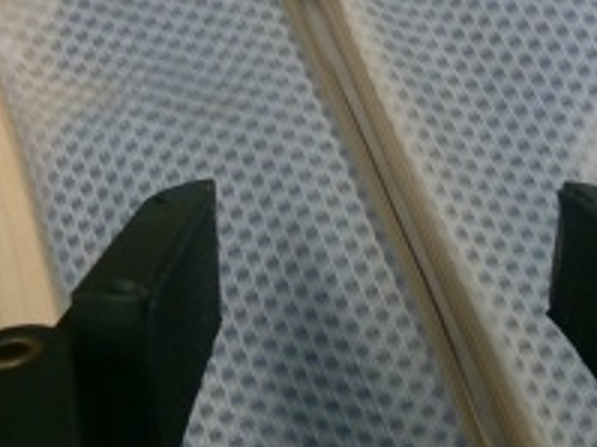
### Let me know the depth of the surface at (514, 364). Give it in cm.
13.8cm from the camera.

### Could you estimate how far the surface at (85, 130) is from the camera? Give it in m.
Estimated at 0.160m.

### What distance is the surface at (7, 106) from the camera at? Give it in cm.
I'd say 16.5cm.

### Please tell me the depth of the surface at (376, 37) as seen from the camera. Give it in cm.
The surface at (376, 37) sits about 15.6cm away.

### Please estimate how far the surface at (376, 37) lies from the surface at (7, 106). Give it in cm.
Somewhere around 9.3cm.

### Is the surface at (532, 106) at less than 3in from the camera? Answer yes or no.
No

